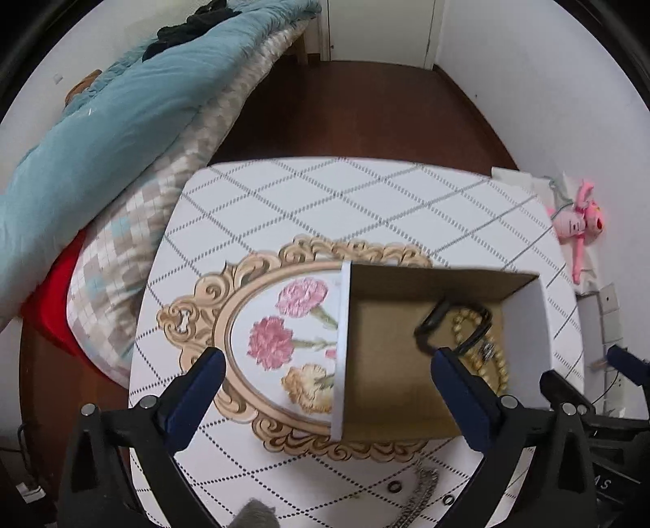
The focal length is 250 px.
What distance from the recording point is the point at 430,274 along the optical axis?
17.4 cm

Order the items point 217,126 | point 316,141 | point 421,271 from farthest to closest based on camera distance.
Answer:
point 316,141, point 217,126, point 421,271

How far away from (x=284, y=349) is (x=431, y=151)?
1076 millimetres

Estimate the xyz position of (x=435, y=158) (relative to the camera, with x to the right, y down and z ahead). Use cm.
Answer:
(46.8, -51.1, 92.2)

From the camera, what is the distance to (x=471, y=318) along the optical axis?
0.690 ft

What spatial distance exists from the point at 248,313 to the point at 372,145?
96.7cm

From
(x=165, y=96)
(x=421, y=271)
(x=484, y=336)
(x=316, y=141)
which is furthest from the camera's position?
(x=316, y=141)

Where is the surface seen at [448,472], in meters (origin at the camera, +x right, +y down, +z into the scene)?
(0.112, 0.182, 0.157)

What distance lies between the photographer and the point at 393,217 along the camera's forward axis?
26.3 centimetres

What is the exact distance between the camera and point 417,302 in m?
0.22

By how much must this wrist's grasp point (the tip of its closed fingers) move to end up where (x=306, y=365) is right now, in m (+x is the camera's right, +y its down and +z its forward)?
(-0.017, 0.043, 0.075)

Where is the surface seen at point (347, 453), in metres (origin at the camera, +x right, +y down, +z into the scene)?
(0.017, 0.151, 0.173)

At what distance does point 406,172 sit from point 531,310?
22.3cm

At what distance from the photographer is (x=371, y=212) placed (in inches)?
10.47

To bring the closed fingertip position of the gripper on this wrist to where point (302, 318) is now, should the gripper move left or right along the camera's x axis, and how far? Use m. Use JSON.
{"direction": "left", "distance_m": 0.022}

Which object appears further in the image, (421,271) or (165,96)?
(165,96)

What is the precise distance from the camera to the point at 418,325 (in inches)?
8.41

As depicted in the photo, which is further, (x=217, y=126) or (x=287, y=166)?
(x=217, y=126)

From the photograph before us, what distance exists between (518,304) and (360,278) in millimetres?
159

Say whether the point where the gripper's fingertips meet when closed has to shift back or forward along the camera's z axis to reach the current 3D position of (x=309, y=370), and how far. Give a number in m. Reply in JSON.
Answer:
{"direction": "forward", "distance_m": 0.073}

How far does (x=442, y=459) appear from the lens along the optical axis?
0.536 ft

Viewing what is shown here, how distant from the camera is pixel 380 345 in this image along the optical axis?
209 millimetres

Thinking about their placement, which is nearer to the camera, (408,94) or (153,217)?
(153,217)

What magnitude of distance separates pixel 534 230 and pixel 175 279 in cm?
46.5

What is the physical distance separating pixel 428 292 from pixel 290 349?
13.1 centimetres

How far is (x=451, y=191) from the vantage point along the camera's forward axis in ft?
0.92

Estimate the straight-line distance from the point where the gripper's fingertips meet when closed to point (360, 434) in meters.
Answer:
0.07
